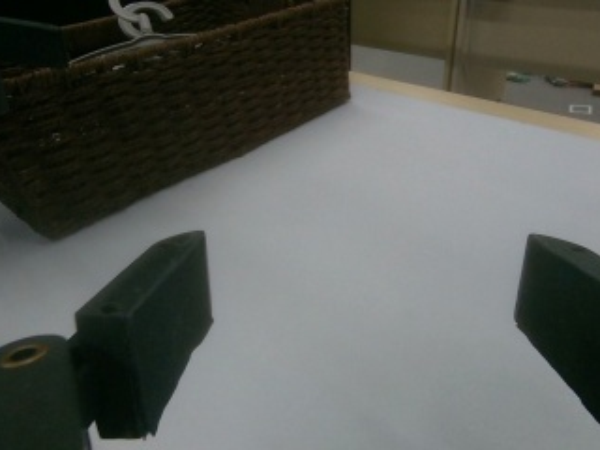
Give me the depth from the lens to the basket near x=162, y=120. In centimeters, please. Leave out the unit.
36.3

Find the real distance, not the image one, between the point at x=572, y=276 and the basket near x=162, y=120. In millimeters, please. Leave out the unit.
350

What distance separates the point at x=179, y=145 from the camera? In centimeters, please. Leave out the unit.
38.1

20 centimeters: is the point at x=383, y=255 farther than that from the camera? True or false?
True

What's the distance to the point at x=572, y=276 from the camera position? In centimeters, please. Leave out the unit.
7.6

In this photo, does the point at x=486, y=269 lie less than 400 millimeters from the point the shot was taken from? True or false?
True

